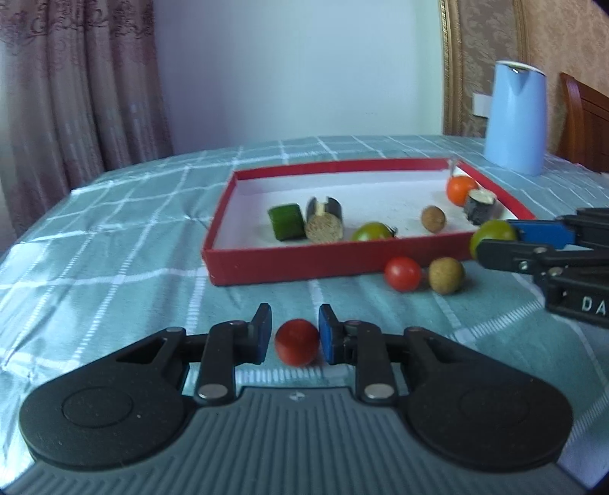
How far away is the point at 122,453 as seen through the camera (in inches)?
1.36

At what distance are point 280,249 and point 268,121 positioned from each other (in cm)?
106.9

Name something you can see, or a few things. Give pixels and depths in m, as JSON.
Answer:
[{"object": "red tomato", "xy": [297, 342], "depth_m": 0.135}, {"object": "tablecloth", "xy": [114, 236], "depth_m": 0.298}]

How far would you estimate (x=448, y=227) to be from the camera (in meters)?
0.267

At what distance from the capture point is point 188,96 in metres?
1.101

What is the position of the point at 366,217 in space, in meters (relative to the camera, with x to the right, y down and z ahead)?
(0.073, -0.025, 0.293)

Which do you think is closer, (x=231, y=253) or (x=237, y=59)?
(x=231, y=253)

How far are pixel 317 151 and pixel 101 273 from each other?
0.438 metres

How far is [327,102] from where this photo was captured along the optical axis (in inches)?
41.38

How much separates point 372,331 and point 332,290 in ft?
0.363

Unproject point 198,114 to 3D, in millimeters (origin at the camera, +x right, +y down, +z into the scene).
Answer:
(-448, -575, 1142)

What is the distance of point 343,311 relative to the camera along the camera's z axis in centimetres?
18.7

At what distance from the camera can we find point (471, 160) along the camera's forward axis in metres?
0.482

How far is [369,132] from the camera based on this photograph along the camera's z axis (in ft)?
3.564

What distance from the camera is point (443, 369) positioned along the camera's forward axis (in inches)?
2.54

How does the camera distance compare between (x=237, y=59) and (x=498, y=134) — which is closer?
(x=498, y=134)

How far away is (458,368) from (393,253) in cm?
14.6
